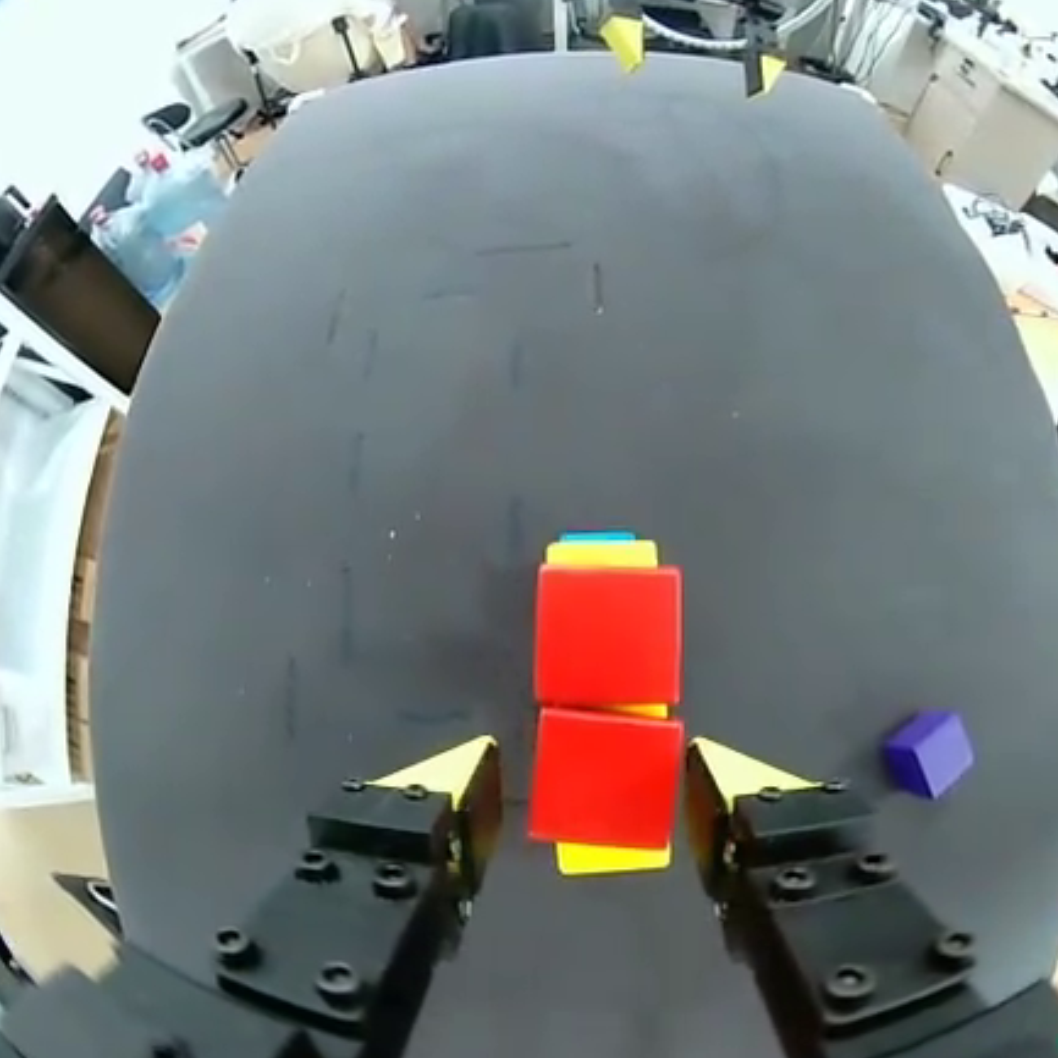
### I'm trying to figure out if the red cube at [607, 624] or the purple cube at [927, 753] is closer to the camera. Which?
red cube

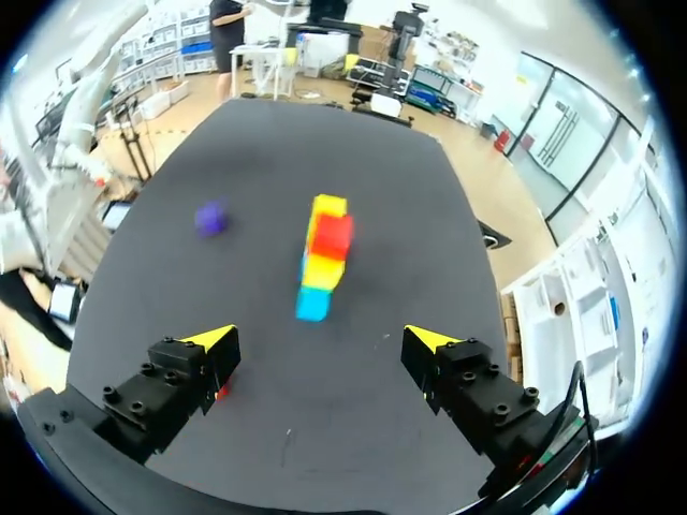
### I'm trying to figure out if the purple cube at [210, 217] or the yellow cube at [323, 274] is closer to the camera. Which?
yellow cube

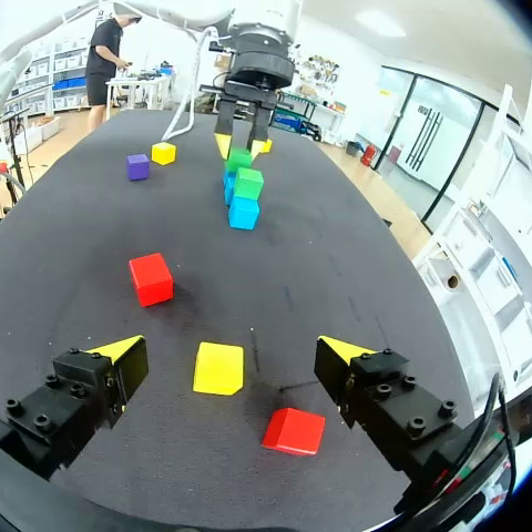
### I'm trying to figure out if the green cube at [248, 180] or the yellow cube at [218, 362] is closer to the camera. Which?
yellow cube

